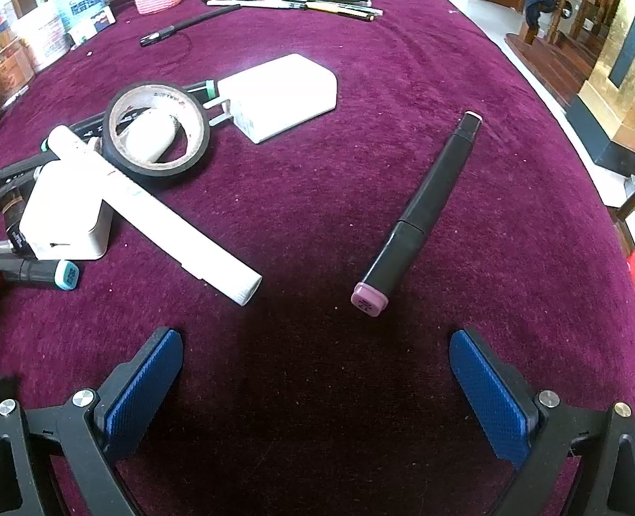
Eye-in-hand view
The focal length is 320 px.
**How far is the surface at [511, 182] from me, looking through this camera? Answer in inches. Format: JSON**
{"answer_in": 6}

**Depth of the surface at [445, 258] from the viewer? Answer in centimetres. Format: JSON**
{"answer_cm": 13}

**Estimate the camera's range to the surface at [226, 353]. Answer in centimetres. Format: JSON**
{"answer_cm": 11}

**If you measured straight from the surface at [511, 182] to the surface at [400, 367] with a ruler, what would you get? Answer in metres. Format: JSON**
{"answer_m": 0.13}

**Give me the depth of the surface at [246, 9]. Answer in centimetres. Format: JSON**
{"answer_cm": 31}

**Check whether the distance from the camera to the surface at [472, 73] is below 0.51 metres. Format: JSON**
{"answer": true}

